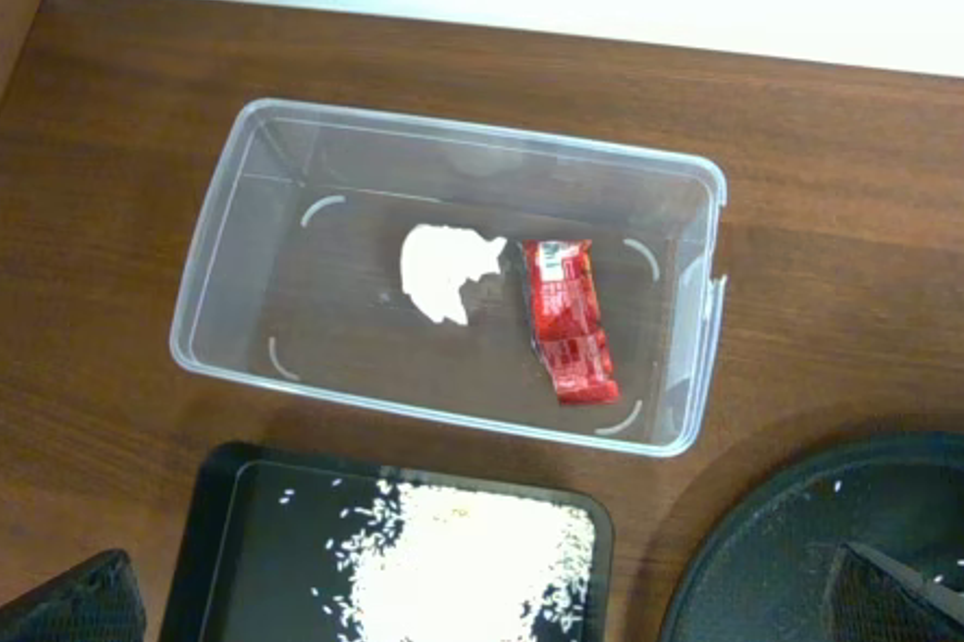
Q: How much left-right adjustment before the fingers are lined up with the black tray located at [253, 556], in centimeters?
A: left 16.2
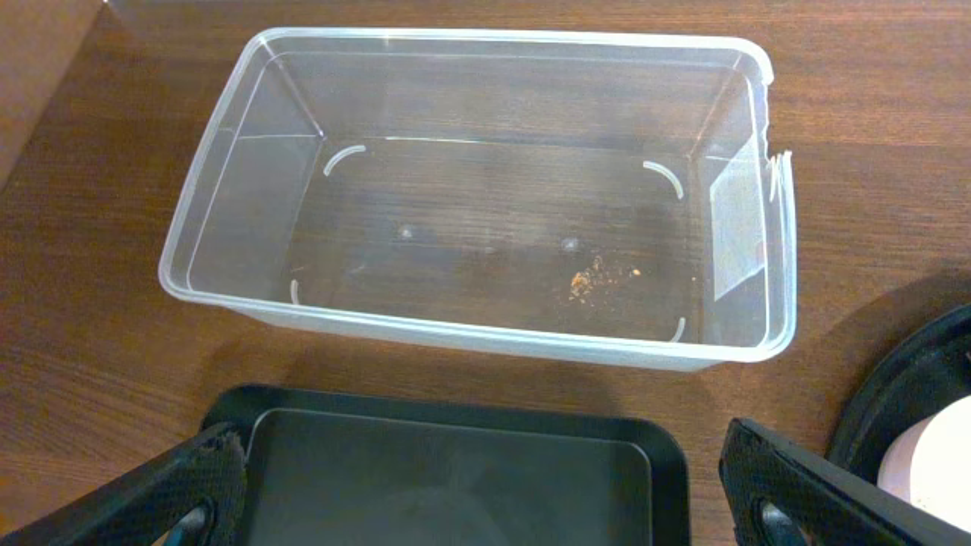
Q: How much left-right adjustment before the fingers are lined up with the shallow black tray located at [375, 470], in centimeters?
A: left 6.9
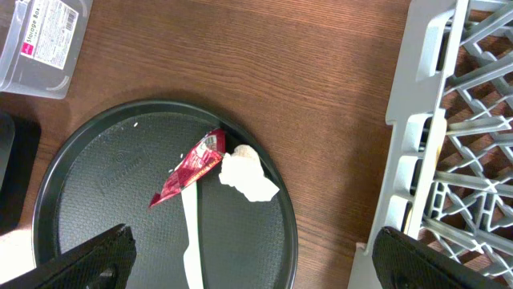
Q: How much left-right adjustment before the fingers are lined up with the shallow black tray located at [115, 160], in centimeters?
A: left 19.9
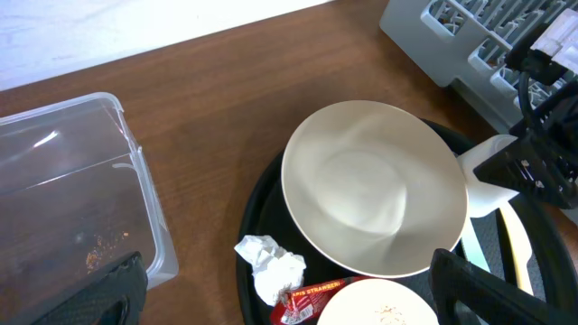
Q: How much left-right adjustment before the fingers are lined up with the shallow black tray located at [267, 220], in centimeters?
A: left 2.6
